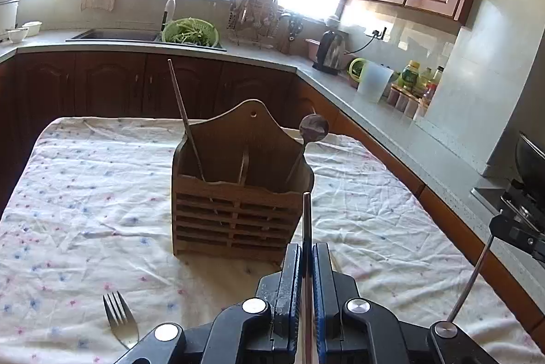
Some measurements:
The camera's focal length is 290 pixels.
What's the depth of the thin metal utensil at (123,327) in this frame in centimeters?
About 21.4 centimetres

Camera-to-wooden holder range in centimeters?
About 30.4 centimetres

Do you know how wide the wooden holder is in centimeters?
About 14.5 centimetres

